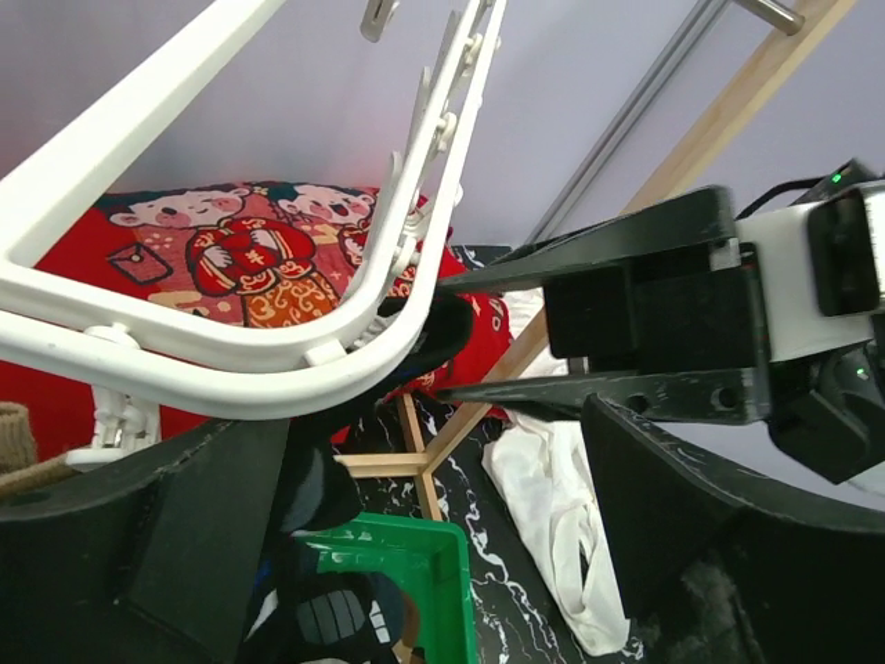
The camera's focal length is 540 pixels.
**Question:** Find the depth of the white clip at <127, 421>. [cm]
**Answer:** 11.9

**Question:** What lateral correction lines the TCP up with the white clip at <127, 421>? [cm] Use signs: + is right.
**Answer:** -6.9

